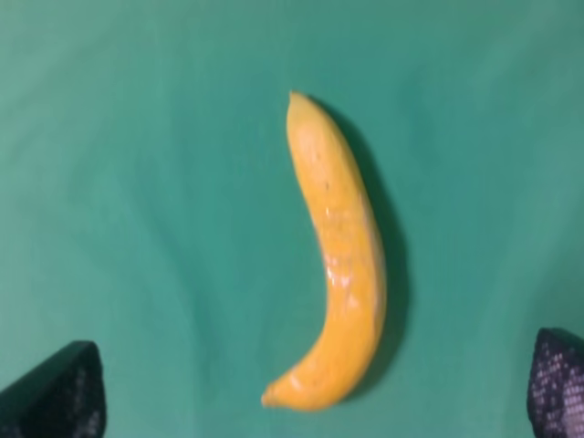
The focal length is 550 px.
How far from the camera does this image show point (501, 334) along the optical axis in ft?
1.00

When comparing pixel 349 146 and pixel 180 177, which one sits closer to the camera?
pixel 349 146

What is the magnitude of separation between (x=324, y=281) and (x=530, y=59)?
160mm

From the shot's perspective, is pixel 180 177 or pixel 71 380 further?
pixel 180 177

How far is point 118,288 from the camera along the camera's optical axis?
0.36 meters

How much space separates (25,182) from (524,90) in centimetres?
30.4

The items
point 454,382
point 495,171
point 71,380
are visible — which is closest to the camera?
point 71,380

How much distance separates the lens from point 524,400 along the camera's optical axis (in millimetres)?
310

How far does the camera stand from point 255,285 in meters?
0.34

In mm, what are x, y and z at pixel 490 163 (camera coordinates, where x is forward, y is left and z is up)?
(291, -105, 31)

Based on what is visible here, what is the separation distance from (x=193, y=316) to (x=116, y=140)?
4.71 inches

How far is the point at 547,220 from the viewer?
0.29 meters

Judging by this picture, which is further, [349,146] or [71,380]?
[349,146]

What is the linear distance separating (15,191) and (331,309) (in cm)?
22.4

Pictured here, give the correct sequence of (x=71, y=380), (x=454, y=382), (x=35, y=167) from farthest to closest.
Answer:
(x=35, y=167) → (x=454, y=382) → (x=71, y=380)

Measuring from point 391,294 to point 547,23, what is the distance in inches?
6.32

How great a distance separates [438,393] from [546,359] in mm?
219

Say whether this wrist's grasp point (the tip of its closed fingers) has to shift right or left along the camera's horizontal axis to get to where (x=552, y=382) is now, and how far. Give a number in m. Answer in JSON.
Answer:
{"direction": "right", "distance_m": 0.049}

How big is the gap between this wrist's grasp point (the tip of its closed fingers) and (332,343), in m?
0.19

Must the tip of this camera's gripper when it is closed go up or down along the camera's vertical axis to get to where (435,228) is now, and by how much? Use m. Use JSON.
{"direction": "up", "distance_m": 0.027}

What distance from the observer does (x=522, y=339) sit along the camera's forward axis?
0.996ft

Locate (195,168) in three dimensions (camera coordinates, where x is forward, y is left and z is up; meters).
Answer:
(0.331, 0.057, 0.033)

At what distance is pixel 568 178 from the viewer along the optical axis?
28.3 cm

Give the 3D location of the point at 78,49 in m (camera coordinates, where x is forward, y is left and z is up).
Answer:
(0.335, 0.127, 0.104)

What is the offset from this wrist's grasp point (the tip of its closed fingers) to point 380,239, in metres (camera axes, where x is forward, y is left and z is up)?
(0.181, -0.044, 0.021)

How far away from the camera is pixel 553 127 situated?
11.04 inches

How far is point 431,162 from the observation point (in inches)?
11.72
